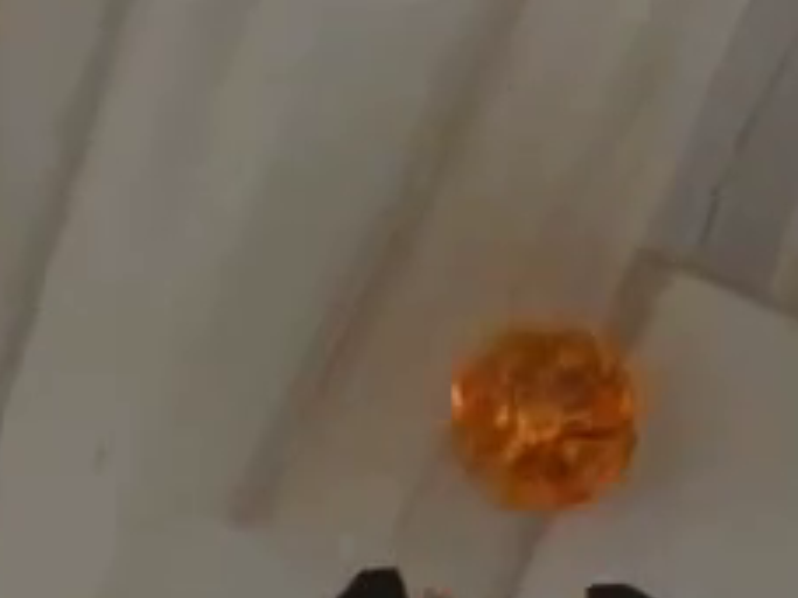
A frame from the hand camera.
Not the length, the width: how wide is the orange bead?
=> Roughly 0.022m.
